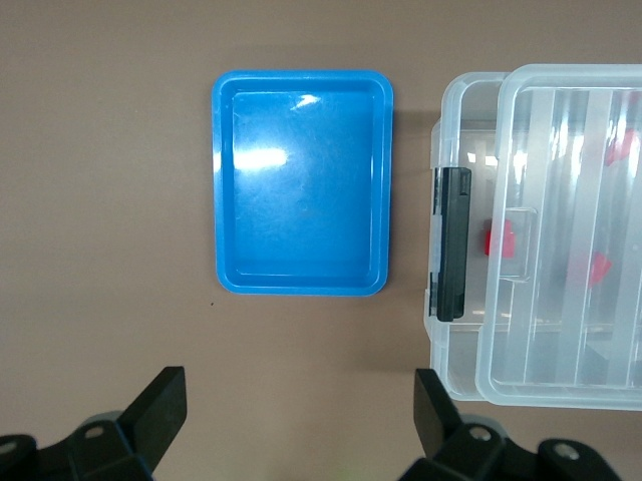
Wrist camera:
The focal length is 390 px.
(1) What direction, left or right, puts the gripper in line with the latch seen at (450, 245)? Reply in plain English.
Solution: I'd say right.
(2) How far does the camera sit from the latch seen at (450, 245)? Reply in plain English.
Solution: 44.1 centimetres.
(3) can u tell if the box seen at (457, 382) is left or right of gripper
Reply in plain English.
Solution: I'd say right.
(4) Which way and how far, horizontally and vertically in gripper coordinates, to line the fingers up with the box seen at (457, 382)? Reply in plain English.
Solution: The gripper should go 18.1 centimetres to the right and 14.2 centimetres down.
